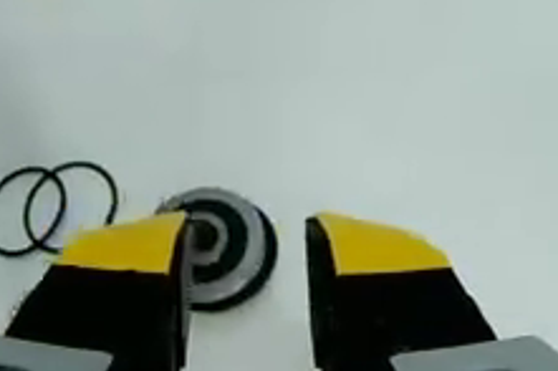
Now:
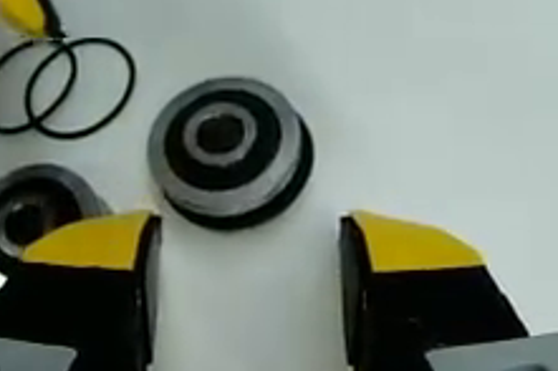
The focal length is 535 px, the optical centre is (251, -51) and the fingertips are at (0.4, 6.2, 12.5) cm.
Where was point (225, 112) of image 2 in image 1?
[201, 219]
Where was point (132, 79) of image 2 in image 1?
[115, 197]
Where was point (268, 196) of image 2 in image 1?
[244, 281]
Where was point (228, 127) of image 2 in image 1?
[204, 231]
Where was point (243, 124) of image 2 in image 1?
[216, 229]
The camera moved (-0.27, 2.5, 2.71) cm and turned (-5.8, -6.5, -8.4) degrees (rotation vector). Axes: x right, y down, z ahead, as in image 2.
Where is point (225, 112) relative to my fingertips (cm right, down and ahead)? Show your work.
Match in image 1: (201, 219)
Lens distortion: too large to triangulate
Estimated depth: about 14.0 cm
Right of the camera = (x - centre x) * depth / focal length = (225 - 251) * 14.0 / 535 = -0.7 cm
Down from the camera = (y - centre y) * depth / focal length = (112 - (-51)) * 14.0 / 535 = 4.3 cm
Offset = (right, down, depth) - fingertips = (-0.7, 4.3, 14.0) - (0.4, 6.2, 12.5) = (-1.1, -1.9, 1.5) cm
Would the fingertips close on that exact spot? maybe
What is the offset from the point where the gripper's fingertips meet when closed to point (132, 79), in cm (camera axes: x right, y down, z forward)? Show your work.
Match in image 1: (115, 197)
Lens distortion: too large to triangulate
Estimated depth: about 17.9 cm
Right of the camera: about -4.1 cm
Down from the camera: about 4.5 cm
Offset = (right, down, depth) - fingertips = (-4.1, 4.5, 17.9) - (0.4, 6.2, 12.5) = (-4.5, -1.7, 5.4) cm
Would the fingertips close on that exact spot? no
